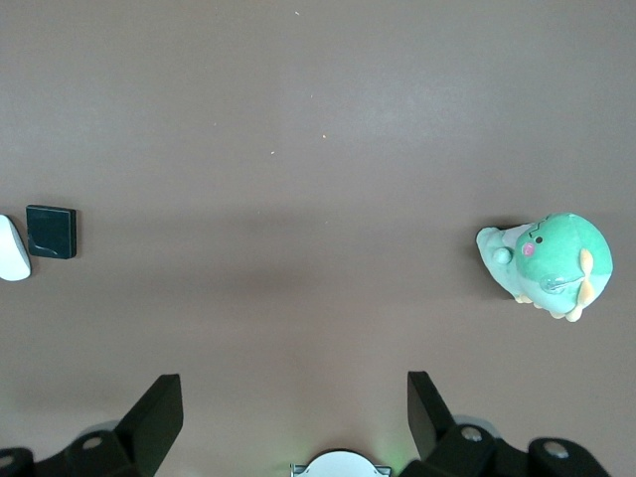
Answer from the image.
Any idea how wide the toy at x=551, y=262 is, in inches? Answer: Looks like 5.2 inches.
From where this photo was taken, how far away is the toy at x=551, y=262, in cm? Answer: 44.8 centimetres from the camera.
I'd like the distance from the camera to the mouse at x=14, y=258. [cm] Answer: About 62.7 centimetres from the camera.
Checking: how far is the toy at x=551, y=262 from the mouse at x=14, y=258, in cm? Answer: It comes to 79.5 centimetres.
